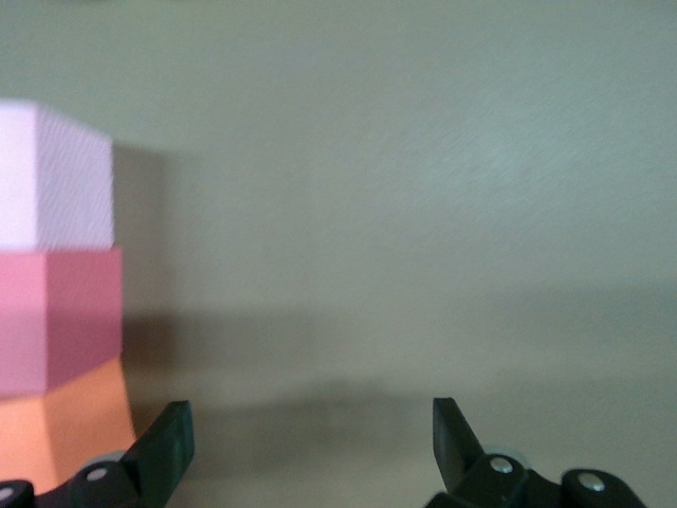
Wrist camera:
Operator: The deeper pink block at (59, 296) left of the gripper? (yes/no)
Robot: Yes.
Operator: The orange block at (53, 431) left of the gripper? (yes/no)
Robot: Yes.
Operator: The light pink block at (55, 161) left of the gripper? (yes/no)
Robot: Yes.
Operator: depth from camera for the orange block at (53, 431)
Robot: 0.171 meters.
